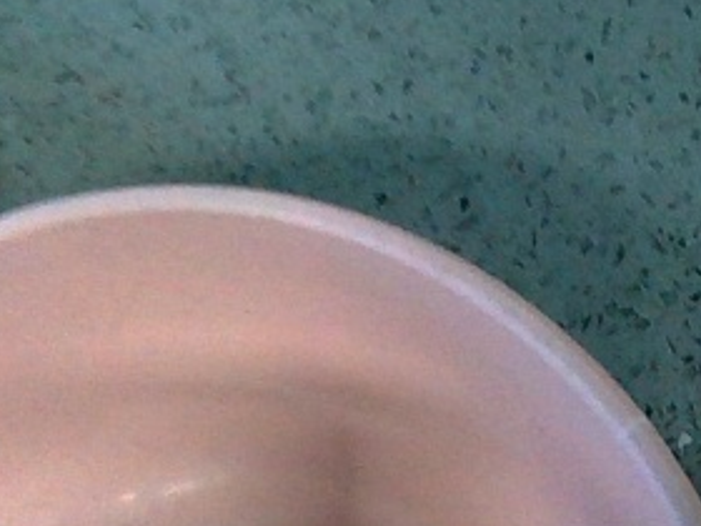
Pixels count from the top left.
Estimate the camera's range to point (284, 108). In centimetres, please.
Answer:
18.7
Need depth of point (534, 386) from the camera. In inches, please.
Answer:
3.7
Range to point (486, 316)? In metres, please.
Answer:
0.093
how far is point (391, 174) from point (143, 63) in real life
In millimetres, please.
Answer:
58
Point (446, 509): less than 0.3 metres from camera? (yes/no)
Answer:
yes
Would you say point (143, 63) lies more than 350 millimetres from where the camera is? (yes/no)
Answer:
no
